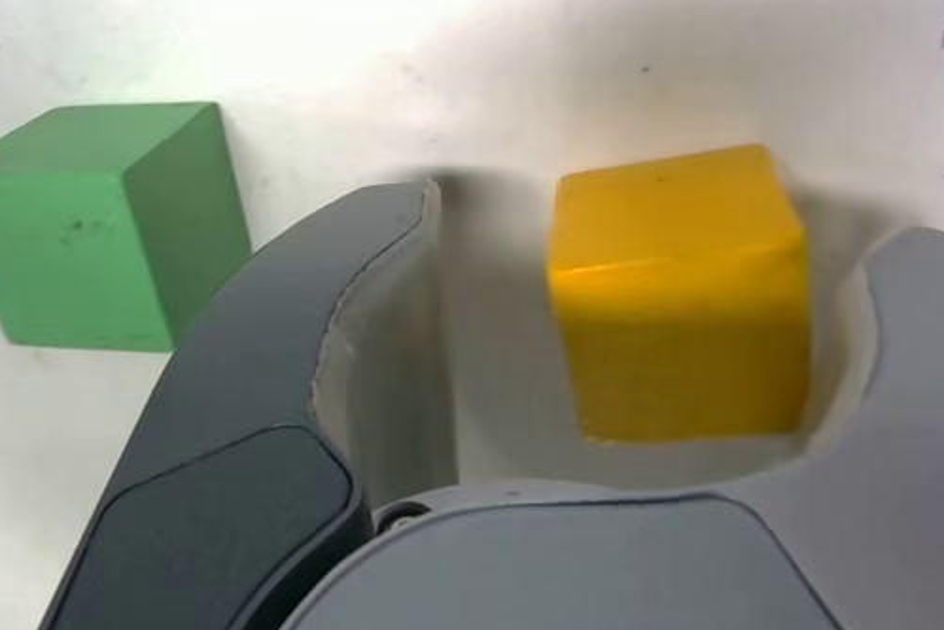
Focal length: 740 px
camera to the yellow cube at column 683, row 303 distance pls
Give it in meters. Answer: 0.119m
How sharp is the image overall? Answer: Somewhat soft and slightly blurry
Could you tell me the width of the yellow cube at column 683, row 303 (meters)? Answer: 0.040m
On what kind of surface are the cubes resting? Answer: The cubes are resting on a plain, whitish surface with a few small dark specks.
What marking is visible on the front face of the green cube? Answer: A small dark smudge
